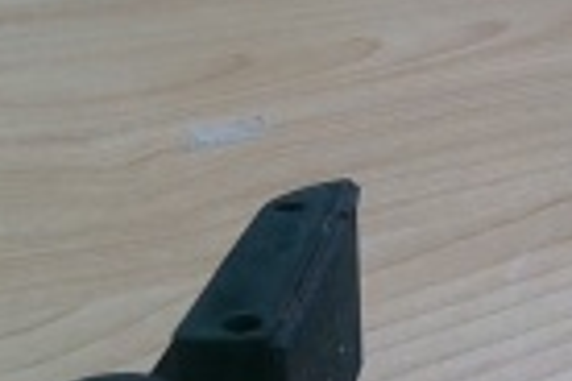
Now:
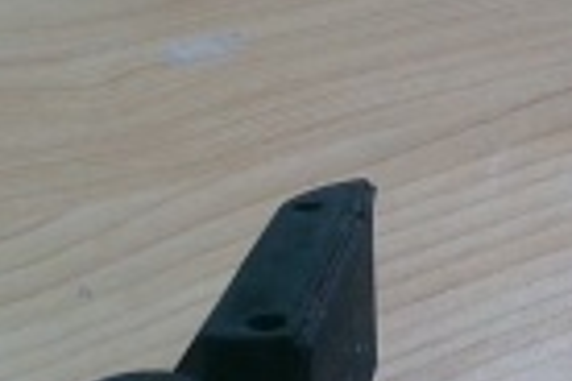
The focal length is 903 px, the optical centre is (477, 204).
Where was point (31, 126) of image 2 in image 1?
[50, 210]
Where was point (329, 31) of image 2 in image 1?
[352, 117]
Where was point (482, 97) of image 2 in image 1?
[504, 195]
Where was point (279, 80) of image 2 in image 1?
[301, 169]
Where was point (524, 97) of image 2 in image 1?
[545, 196]
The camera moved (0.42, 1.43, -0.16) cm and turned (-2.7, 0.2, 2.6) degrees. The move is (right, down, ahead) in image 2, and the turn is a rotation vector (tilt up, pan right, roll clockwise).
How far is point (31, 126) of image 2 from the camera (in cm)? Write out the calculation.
Same point in image 1: (50, 210)
Lens distortion: small
Corrected for the turn = (50, 210) rotated by (2.7, -0.2, -2.6) degrees = (46, 187)
Disparity in y = 187 - 126 = 61 px
Pixels from centre = 187 - 204 = -17 px
Depth = (focal length * move down - pixels from centre * move ahead) / disparity = (903 * 1.43 - (-17) * (-0.16)) / 61 = (1291.29 - 2.72) / 61 = 1288.57 / 61 = 21.1 cm
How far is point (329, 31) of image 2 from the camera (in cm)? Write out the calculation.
Same point in image 1: (352, 117)
Lens distortion: small
Corrected for the turn = (352, 117) rotated by (2.7, -0.2, -2.6) degrees = (343, 80)
Disparity in y = 80 - 31 = 49 px
Pixels from centre = 80 - 204 = -124 px
Depth = (focal length * move down - pixels from centre * move ahead) / disparity = (903 * 1.43 - (-124) * (-0.16)) / 49 = (1291.29 - 19.84) / 49 = 1271.45 / 49 = 25.9 cm
